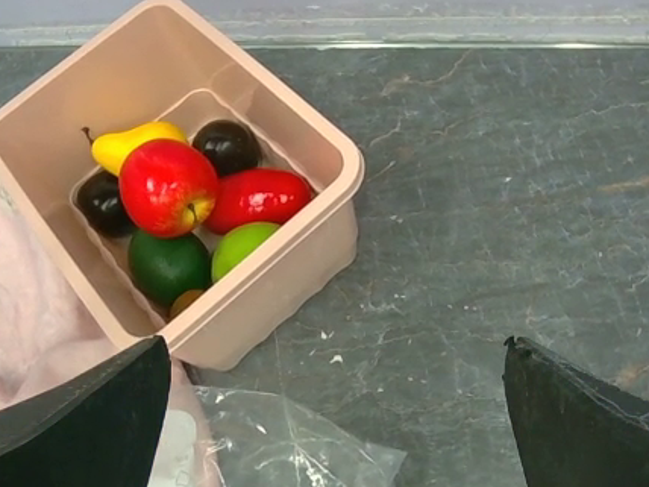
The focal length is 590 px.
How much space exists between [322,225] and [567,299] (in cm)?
21.9

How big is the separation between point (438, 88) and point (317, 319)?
272mm

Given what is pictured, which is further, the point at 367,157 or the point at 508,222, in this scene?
the point at 367,157

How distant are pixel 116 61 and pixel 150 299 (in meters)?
0.220

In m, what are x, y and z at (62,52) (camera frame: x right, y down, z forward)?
(-0.332, -0.242, 0.772)

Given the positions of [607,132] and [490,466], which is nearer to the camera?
[490,466]

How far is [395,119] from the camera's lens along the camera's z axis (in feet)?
1.991

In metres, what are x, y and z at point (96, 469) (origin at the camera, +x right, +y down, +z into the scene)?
(-0.041, 0.040, 0.104)

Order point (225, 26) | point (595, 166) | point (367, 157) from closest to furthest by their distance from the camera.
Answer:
point (595, 166), point (367, 157), point (225, 26)

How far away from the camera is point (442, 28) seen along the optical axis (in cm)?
63.8

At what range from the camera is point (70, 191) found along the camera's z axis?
59.1 centimetres

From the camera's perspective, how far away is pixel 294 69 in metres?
0.668

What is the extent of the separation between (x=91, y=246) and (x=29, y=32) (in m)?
0.392

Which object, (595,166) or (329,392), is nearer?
(329,392)

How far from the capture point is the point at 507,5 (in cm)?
61.1

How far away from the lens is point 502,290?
19.62 inches

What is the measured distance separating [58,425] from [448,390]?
1.360 ft

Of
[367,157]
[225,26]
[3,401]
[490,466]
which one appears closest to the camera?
[490,466]

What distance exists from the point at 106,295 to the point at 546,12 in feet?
1.644

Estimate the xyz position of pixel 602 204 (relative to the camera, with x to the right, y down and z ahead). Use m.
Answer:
(0.245, -0.035, 0.515)

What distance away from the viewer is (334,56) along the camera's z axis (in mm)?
664

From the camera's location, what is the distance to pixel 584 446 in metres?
0.097

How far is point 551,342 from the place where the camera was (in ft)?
1.541
